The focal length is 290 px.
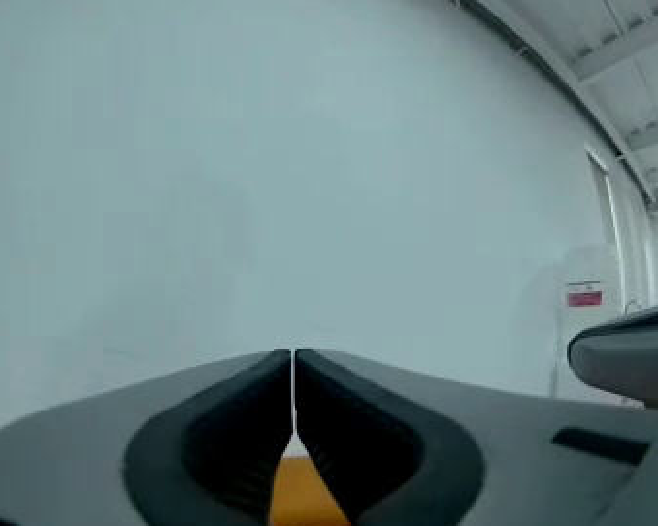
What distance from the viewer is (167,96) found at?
0.52 m

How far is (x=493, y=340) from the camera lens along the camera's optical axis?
37.34 inches

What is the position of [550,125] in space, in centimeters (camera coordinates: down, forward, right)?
(-77.3, 147.7, 138.6)

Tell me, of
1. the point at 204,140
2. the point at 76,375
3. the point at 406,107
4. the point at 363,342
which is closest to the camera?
the point at 76,375

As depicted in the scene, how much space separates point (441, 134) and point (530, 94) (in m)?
1.10

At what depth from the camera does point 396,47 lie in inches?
35.24

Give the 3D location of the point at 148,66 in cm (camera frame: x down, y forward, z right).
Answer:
(-44.6, 50.0, -41.4)

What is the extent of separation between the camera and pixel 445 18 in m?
1.11

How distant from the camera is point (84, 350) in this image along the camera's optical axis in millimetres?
431

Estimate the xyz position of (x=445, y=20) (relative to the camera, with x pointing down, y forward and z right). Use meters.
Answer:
(-1.151, 1.109, 0.619)

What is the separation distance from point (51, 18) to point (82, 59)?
0.19 meters

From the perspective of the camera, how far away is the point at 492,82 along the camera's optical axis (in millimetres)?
1193

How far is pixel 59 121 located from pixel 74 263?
1.012 ft

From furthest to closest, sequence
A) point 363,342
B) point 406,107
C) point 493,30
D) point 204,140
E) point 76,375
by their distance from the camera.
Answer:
point 493,30, point 406,107, point 363,342, point 204,140, point 76,375

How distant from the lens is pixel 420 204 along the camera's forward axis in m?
0.84

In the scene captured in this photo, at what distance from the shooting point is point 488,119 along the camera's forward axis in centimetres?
110.5

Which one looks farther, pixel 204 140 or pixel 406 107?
pixel 406 107

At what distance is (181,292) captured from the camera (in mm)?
526

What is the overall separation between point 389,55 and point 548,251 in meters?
1.08

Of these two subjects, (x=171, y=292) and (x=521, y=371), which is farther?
(x=521, y=371)

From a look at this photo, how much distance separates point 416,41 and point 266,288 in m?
1.11

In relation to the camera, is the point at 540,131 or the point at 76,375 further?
the point at 540,131

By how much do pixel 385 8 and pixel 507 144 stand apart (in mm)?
783
